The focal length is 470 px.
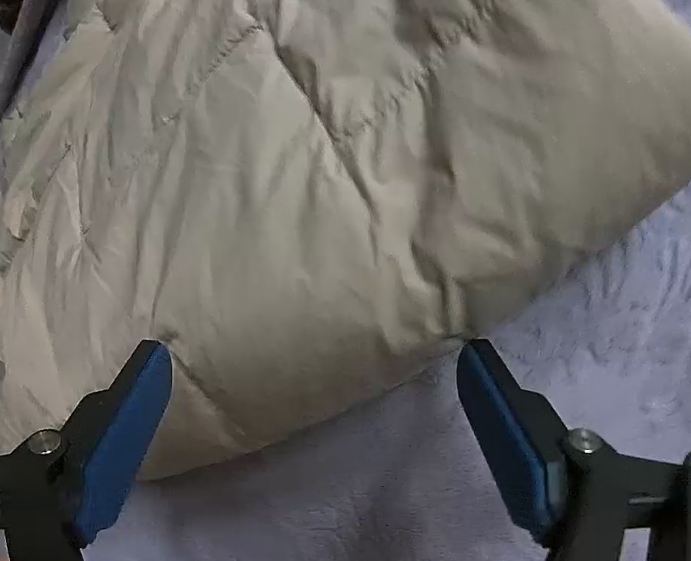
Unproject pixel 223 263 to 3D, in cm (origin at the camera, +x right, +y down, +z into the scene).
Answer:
(-3.4, -0.4, 12.6)

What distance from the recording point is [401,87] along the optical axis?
10.6cm

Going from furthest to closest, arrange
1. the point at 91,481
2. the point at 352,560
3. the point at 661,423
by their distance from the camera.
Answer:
the point at 352,560 > the point at 661,423 > the point at 91,481

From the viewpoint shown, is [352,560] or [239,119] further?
[352,560]

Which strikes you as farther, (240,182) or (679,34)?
(240,182)

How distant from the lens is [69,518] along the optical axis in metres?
0.057

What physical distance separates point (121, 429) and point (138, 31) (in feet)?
0.505

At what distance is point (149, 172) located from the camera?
5.79 inches

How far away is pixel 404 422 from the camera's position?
0.523ft

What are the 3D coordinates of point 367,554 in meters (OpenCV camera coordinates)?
(0.010, 0.110, 0.161)

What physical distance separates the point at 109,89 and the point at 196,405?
0.138 meters

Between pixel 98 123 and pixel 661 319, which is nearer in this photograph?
pixel 661 319

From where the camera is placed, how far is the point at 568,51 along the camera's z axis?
0.082 m

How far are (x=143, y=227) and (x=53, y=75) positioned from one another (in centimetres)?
18.4

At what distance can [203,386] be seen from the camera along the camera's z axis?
0.445ft

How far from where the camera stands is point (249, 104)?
12.6 cm

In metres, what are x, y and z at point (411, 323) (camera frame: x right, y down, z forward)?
(0.016, 0.010, 0.108)

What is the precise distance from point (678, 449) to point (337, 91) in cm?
14.5

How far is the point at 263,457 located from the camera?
19.6cm

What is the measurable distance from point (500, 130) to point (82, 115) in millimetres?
196

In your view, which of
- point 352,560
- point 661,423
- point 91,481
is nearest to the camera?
point 91,481

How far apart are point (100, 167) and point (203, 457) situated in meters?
0.123

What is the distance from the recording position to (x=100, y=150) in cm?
17.0
